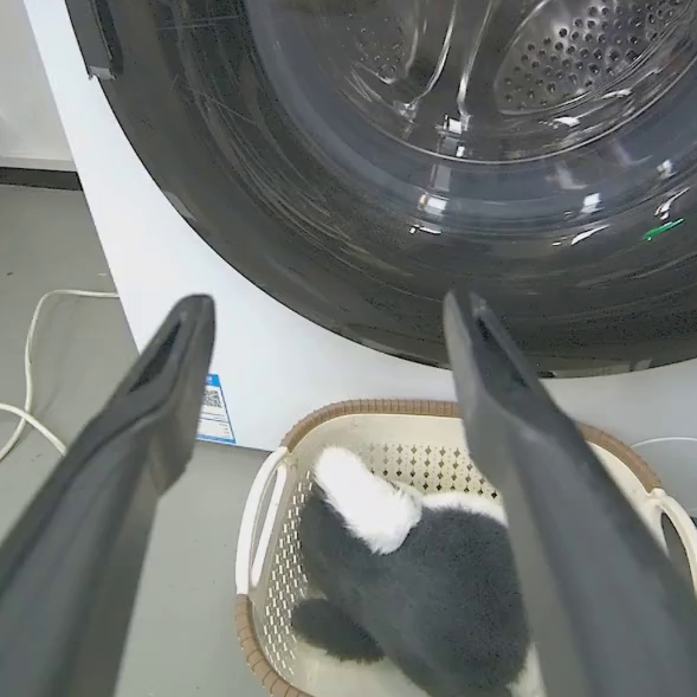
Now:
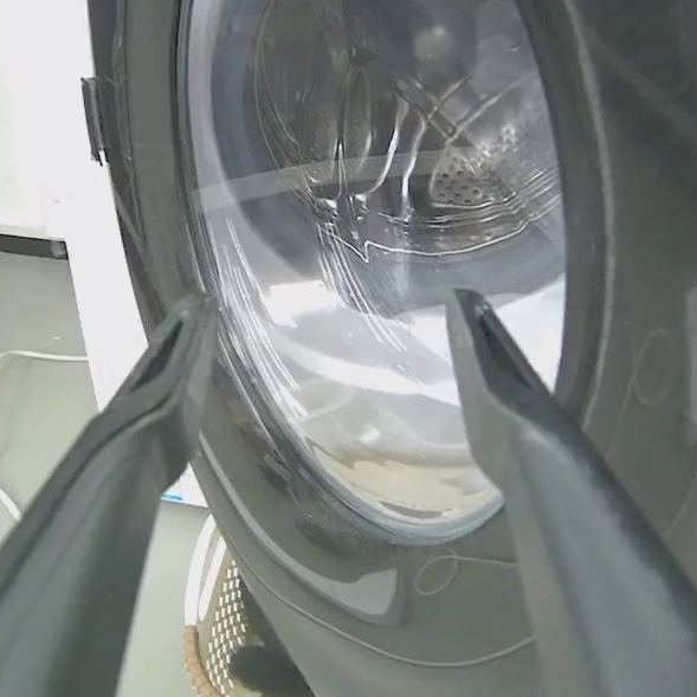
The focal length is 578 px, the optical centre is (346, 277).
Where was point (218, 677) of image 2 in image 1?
[274, 648]
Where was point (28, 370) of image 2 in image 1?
[76, 310]
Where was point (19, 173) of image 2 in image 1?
[49, 103]
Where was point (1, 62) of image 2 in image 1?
out of view
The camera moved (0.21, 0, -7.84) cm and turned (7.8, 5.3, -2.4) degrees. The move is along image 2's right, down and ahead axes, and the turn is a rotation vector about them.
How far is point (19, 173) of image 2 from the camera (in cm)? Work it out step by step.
Same point in image 1: (49, 103)
Lens distortion: small
Without the rotation = (49, 103) rotated by (-7.8, -5.3, 2.4) degrees = (-4, 166)
Parallax in x = -4 - 19 = -23 px
Pixels from centre = -4 - 346 = -350 px
Depth = (focal length * move right - pixels from centre * move ahead) / parallax = (578 * 0.21 - (-350) * (-7.84)) / (-23) = (121.38 - 2744) / (-23) = -2622.62 / (-23) = 114.0 cm
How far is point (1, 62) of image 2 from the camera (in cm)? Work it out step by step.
Same point in image 1: out of view, so can't triangulate
Depth: about 101.5 cm
